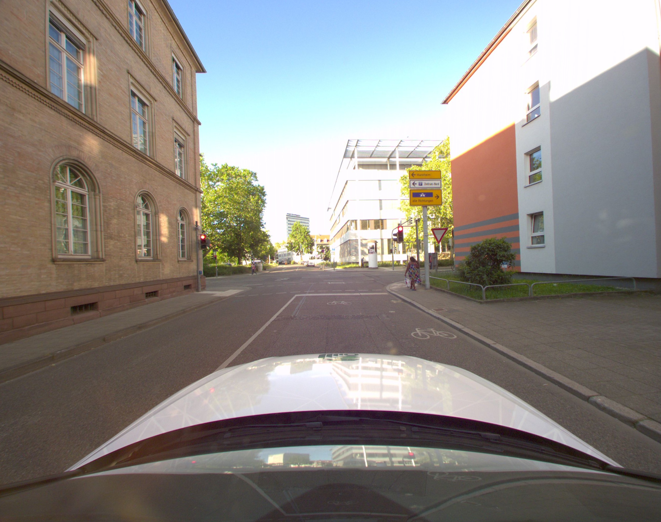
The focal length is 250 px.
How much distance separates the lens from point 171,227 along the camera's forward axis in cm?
1190

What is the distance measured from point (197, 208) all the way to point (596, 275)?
18.8 metres

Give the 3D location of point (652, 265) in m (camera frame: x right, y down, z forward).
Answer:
(9.35, 0.17, 7.29)

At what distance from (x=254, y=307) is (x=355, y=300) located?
3.75 metres

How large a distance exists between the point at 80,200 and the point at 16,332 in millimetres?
4237

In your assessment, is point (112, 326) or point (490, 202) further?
point (490, 202)

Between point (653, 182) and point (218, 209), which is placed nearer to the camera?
point (653, 182)

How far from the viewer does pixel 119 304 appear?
8.37 m

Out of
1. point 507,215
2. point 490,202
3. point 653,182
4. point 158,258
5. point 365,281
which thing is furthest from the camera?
point 365,281

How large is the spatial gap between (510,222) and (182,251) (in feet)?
56.7

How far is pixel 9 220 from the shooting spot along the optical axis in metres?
5.45

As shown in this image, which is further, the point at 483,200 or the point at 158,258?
the point at 483,200

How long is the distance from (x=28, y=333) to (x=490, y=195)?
18.2m

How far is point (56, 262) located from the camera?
21.1 ft

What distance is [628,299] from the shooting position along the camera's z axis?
6.68 m

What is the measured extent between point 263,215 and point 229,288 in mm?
22176

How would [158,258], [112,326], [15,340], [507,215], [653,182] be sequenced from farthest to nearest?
[507,215] → [158,258] → [653,182] → [112,326] → [15,340]

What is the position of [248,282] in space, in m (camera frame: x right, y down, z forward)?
(-7.12, 1.86, 20.29)

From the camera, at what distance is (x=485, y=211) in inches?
551

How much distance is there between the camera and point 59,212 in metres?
6.61

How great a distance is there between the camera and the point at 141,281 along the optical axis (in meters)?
9.65

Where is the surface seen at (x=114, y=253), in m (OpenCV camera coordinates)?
(-7.44, -0.19, 8.35)

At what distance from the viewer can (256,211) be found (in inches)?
1319
